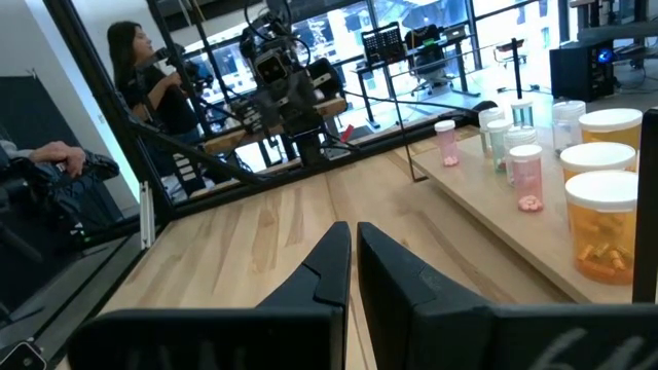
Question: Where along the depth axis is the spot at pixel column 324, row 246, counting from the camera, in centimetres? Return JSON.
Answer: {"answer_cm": 8.5}

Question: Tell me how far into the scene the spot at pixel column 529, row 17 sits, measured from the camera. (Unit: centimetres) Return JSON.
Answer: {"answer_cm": 340.7}

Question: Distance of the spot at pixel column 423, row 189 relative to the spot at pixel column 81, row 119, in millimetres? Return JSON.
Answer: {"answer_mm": 3928}

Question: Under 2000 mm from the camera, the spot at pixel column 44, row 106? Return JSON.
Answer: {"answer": false}

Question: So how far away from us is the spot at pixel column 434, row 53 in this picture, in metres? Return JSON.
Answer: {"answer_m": 3.424}

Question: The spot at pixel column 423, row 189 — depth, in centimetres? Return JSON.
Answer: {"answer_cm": 52.9}

